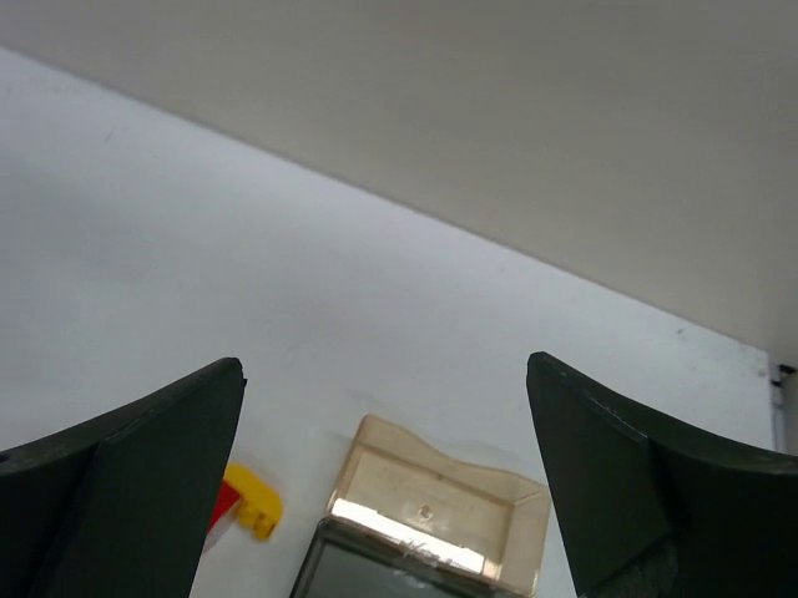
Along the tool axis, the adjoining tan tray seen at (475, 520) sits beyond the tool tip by 5 cm.
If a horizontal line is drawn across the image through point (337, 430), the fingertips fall above it.
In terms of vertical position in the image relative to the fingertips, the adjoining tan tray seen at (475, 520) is further down.
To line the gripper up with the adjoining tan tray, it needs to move 7 cm right.
